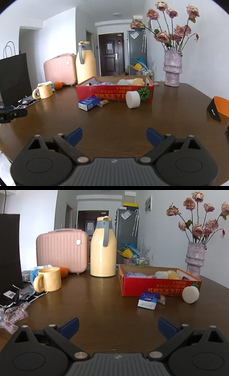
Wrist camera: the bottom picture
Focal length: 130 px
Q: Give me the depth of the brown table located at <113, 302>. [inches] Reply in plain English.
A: It's 15 in away.
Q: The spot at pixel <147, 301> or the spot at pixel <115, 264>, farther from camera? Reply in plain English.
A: I think the spot at pixel <115, 264>.
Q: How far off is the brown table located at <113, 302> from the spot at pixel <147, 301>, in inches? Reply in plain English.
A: Around 4 in.
